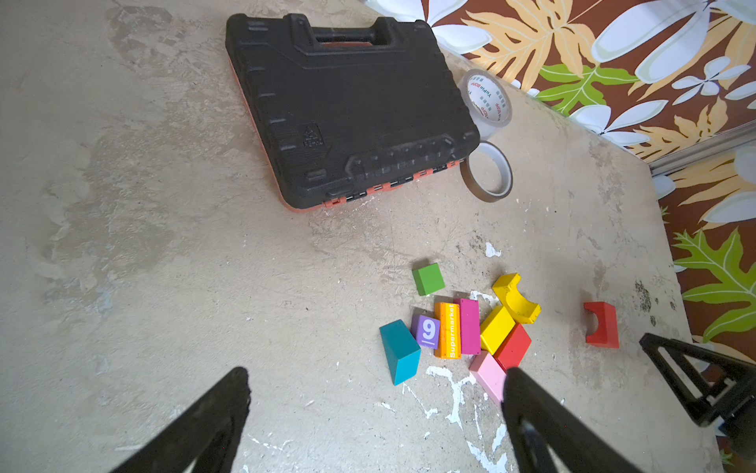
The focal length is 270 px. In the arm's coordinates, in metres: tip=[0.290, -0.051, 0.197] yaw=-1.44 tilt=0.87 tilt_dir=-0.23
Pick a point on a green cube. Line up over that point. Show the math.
Green cube: at (429, 280)
Where the gripper would land: (299, 352)
Gap right in the picture ≈ 0.144 m
Gap up in the picture ≈ 0.072 m
Picture right, in the arm's axes = (cos(yaw), sin(yaw)) = (cos(-1.44), sin(-1.44)) = (0.130, -0.991)
Picture up, in the arm's axes = (-sin(yaw), cos(yaw)) = (0.991, 0.130)
Move = gap right × picture right + gap up × picture up = 0.144 × (0.130, -0.991) + 0.072 × (0.991, 0.130) = (0.090, -0.133) m
Goal = tip + move = (0.290, -0.051) + (0.090, -0.133) = (0.380, -0.184) m
Length of the move = √(0.090² + (-0.133)²) = 0.161 m
Lined up before moving (within 0.02 m)? 0.161 ≥ 0.02, so no
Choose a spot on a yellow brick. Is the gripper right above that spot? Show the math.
Yellow brick: at (447, 311)
Where the gripper would land: (299, 352)
Gap right in the picture ≈ 0.165 m
Gap up in the picture ≈ 0.038 m
Picture right, in the arm's axes = (cos(yaw), sin(yaw)) = (cos(-1.44), sin(-1.44)) = (0.130, -0.991)
Picture up, in the arm's axes = (-sin(yaw), cos(yaw)) = (0.991, 0.130)
Move = gap right × picture right + gap up × picture up = 0.165 × (0.130, -0.991) + 0.038 × (0.991, 0.130) = (0.059, -0.159) m
Goal = tip + move = (0.290, -0.051) + (0.059, -0.159) = (0.349, -0.210) m
Length of the move = √(0.059² + (-0.159)²) = 0.170 m
Lined up (within 0.02 m)? 0.170 ≥ 0.02, so no
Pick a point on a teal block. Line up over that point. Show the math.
Teal block: at (400, 343)
Where the gripper would land: (299, 352)
Gap right in the picture ≈ 0.101 m
Gap up in the picture ≈ 0.006 m
Picture right, in the arm's axes = (cos(yaw), sin(yaw)) = (cos(-1.44), sin(-1.44)) = (0.130, -0.991)
Picture up, in the arm's axes = (-sin(yaw), cos(yaw)) = (0.991, 0.130)
Move = gap right × picture right + gap up × picture up = 0.101 × (0.130, -0.991) + 0.006 × (0.991, 0.130) = (0.019, -0.099) m
Goal = tip + move = (0.290, -0.051) + (0.019, -0.099) = (0.309, -0.150) m
Length of the move = √(0.019² + (-0.099)²) = 0.101 m
Lined up before moving (within 0.02 m)? 0.101 ≥ 0.02, so no
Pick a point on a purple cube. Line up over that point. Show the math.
Purple cube: at (426, 326)
Where the gripper would land: (299, 352)
Gap right in the picture ≈ 0.135 m
Gap up in the picture ≈ 0.023 m
Picture right, in the arm's axes = (cos(yaw), sin(yaw)) = (cos(-1.44), sin(-1.44)) = (0.130, -0.991)
Picture up, in the arm's axes = (-sin(yaw), cos(yaw)) = (0.991, 0.130)
Move = gap right × picture right + gap up × picture up = 0.135 × (0.130, -0.991) + 0.023 × (0.991, 0.130) = (0.040, -0.131) m
Goal = tip + move = (0.290, -0.051) + (0.040, -0.131) = (0.330, -0.182) m
Length of the move = √(0.040² + (-0.131)²) = 0.137 m
Lined up before moving (within 0.02 m)? 0.137 ≥ 0.02, so no
